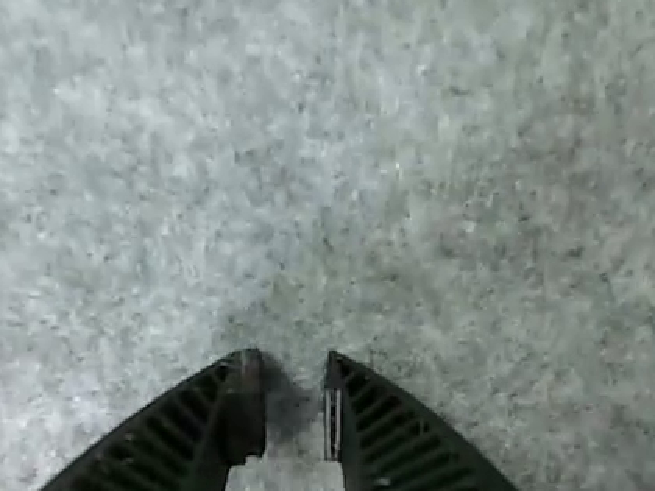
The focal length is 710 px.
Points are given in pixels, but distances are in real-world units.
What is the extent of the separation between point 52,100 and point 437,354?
0.078 m

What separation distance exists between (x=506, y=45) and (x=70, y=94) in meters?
0.071

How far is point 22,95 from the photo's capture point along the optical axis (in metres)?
0.116

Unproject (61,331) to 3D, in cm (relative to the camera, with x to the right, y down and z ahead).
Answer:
(-4.7, 1.5, 12.2)

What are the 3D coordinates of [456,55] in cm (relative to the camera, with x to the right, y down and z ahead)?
(2.1, -3.1, 11.6)

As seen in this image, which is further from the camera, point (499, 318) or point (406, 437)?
point (499, 318)

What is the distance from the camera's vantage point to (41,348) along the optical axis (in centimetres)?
12.2

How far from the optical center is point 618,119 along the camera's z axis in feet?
0.388

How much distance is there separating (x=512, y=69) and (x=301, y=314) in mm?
53

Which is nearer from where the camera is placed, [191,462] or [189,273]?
[191,462]

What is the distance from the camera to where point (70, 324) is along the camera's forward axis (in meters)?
0.122

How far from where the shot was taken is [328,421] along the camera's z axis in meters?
0.116

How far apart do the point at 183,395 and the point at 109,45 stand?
58mm

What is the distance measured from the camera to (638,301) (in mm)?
123

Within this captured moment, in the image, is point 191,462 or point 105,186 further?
point 105,186

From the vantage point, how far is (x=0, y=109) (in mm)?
117

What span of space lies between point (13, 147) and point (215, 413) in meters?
0.057

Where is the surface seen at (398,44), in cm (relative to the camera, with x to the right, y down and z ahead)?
(1.1, -3.2, 11.6)

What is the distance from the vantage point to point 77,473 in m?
0.092

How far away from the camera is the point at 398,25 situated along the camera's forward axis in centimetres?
11.6

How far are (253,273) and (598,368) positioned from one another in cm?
6.1
